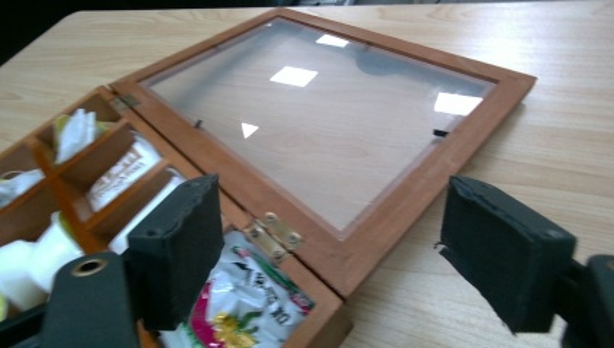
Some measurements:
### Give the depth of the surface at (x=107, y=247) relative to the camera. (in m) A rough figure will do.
I'd say 0.17 m.

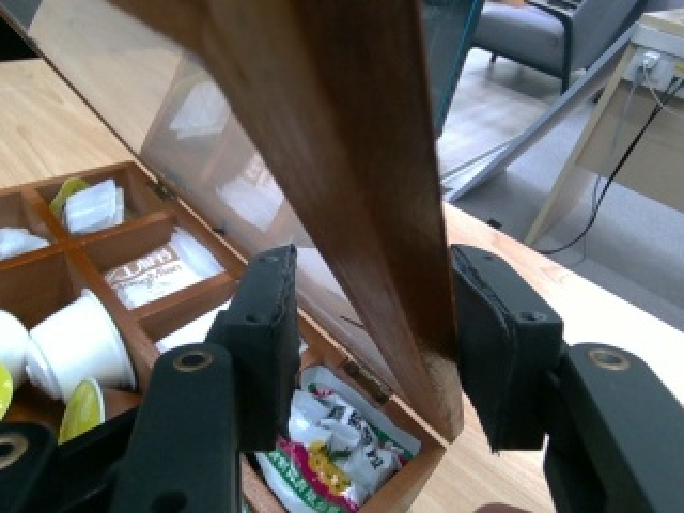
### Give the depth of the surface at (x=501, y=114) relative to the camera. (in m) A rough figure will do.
I'd say 2.65 m.

